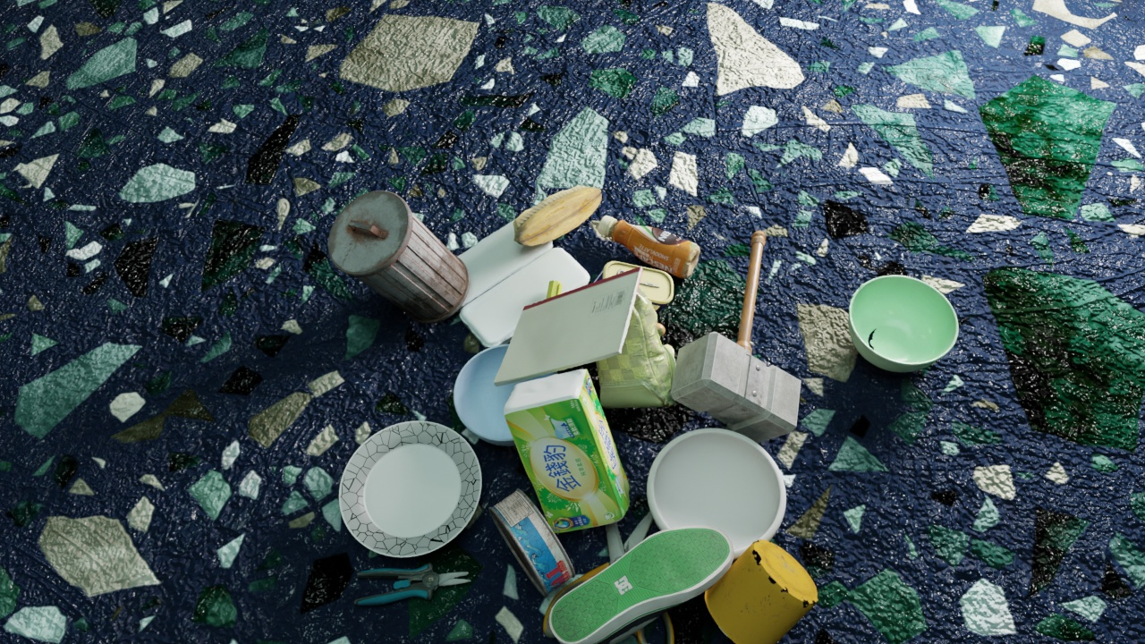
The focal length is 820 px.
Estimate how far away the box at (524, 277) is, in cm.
130.6
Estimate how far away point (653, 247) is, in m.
1.28
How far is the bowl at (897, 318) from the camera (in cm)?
119.0
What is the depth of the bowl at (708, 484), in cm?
107.5
